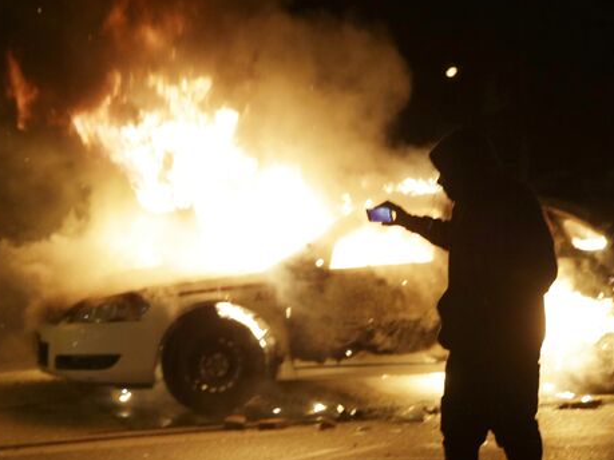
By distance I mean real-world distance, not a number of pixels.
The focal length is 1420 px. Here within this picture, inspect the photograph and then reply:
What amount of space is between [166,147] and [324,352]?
13.8 feet

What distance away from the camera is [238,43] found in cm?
1487

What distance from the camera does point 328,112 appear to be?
45.1 ft

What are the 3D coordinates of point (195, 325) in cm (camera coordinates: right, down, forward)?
(-79, 68, 1020)

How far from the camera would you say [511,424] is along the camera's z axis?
6.01 meters

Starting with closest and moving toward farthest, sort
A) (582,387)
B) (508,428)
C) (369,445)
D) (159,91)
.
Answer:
1. (508,428)
2. (369,445)
3. (582,387)
4. (159,91)

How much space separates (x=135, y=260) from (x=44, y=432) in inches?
199

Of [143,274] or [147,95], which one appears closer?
[143,274]

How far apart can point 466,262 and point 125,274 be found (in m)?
5.44

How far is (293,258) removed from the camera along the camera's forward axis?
10482mm

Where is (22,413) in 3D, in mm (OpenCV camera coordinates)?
(-2082, 1347, 10544)

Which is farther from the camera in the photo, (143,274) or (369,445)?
(143,274)

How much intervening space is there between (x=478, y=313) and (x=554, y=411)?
13.1 feet

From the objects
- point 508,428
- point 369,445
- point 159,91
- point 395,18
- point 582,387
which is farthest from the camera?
point 395,18

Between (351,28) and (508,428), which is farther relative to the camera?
(351,28)

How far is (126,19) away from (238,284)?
6072 mm

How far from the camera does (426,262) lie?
10551mm

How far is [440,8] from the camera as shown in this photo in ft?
99.4

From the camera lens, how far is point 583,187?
118ft

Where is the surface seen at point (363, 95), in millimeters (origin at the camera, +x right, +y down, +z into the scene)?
(545, -1305, 13824)

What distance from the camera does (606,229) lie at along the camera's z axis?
1056 centimetres

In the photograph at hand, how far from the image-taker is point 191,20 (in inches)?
595

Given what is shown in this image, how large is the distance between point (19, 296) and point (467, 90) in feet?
53.6
